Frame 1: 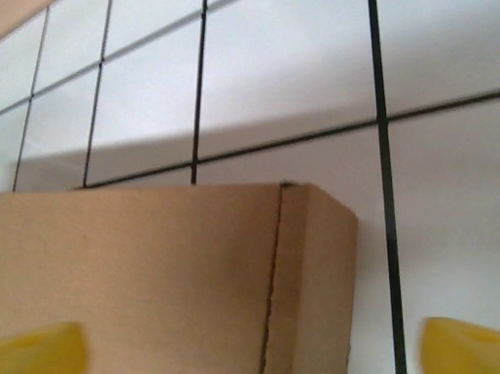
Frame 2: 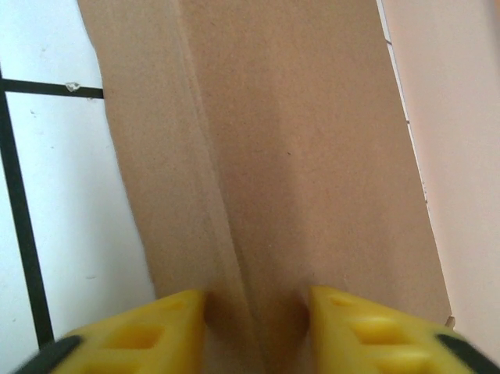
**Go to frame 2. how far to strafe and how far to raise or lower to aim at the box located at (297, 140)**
right: 0.6 inches; up: 1.5 inches

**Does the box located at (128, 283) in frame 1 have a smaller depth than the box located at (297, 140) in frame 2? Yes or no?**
no

